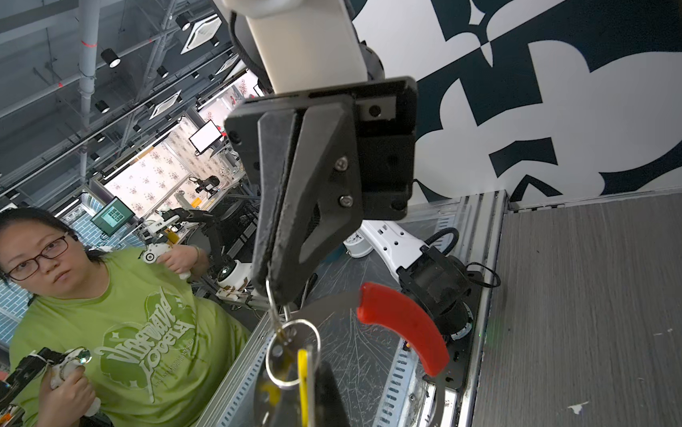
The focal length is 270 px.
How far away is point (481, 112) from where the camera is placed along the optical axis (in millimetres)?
555

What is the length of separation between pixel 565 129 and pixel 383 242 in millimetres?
377

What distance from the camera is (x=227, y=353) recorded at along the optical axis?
2.810 ft

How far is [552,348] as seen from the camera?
38.7cm

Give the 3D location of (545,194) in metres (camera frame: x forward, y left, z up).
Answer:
(0.610, -0.413, 0.035)

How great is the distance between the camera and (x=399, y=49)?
1.753 ft

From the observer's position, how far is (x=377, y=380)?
0.468 meters

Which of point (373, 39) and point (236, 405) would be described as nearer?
point (373, 39)

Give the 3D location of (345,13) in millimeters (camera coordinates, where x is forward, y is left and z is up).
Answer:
(116, -1, 78)

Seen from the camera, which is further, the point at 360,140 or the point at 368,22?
the point at 368,22

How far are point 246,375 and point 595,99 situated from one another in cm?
85.2

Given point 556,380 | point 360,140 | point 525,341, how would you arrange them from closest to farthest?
1. point 360,140
2. point 556,380
3. point 525,341

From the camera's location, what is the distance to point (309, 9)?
113 millimetres

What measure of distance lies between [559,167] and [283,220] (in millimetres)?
639

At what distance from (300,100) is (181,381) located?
0.901 m

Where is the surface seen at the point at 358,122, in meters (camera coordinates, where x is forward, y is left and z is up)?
(0.144, -0.008, 0.044)

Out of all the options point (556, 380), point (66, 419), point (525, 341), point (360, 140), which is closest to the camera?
point (360, 140)

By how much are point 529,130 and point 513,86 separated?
88mm

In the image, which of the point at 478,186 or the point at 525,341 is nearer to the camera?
the point at 525,341

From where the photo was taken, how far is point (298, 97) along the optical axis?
139 millimetres

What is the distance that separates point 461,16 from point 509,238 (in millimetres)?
370

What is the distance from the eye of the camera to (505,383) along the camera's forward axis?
38.3 centimetres

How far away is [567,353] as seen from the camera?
37.5cm
